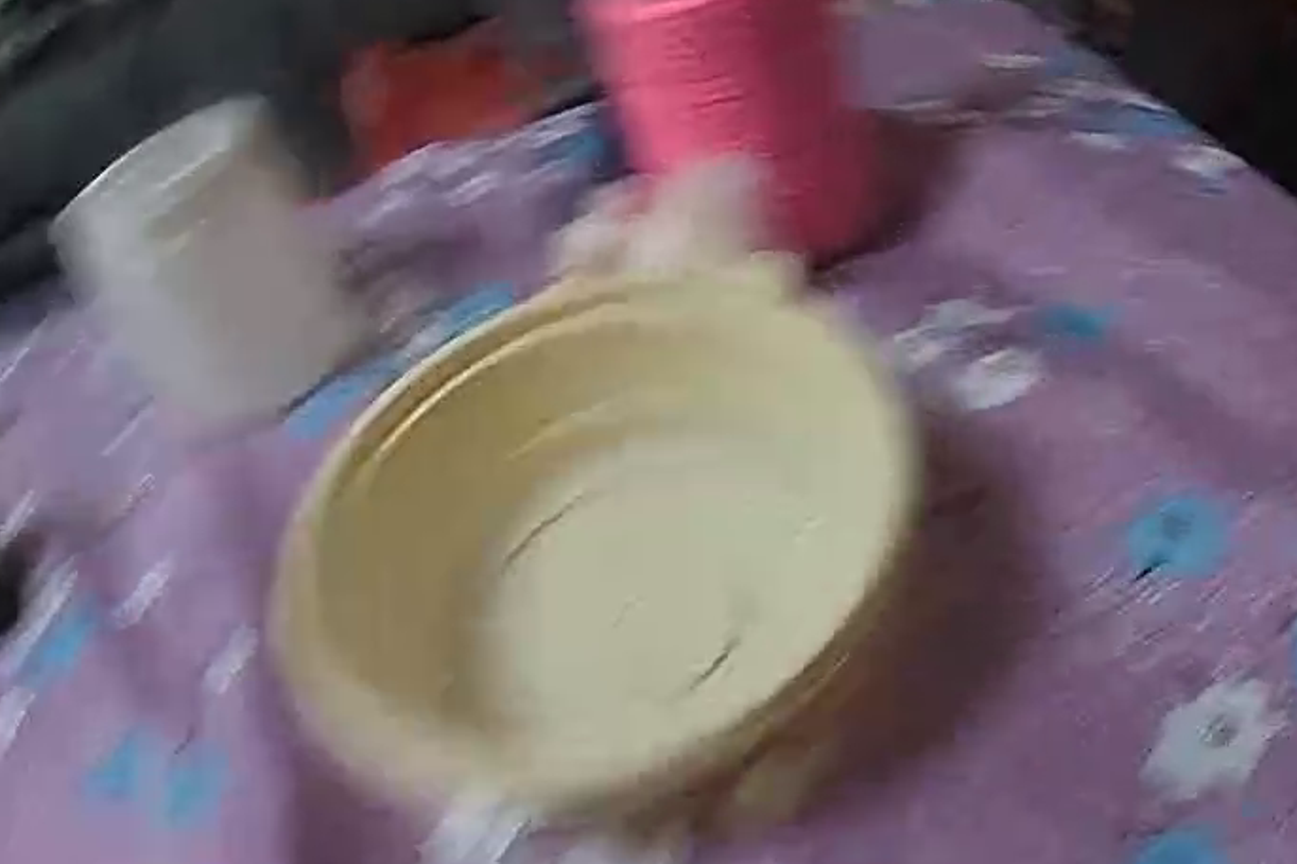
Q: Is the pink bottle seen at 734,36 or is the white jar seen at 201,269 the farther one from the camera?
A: The white jar.
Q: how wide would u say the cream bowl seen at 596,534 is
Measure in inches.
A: 5.6 in.
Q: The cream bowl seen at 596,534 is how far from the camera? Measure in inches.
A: 11.9 in.
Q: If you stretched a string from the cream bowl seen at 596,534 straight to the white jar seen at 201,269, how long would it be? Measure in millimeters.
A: 193 mm.
